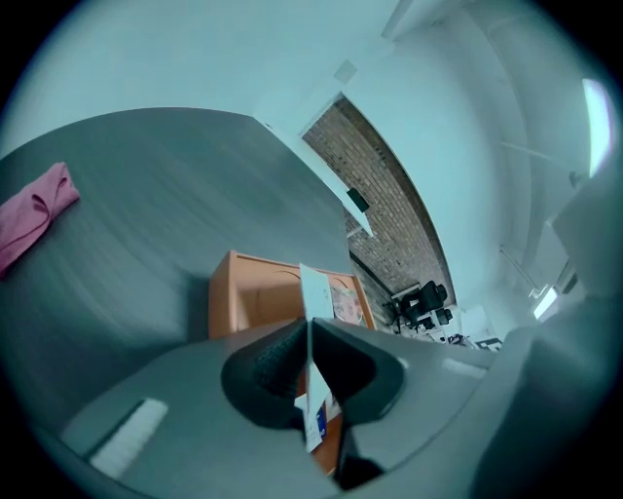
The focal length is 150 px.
The spot at (312, 160) is at a depth of 99.4 cm.
The image puts the spot at (310, 231) at a depth of 40.4 cm.
The spot at (379, 132) lies at roughly 111.2 cm from the camera.
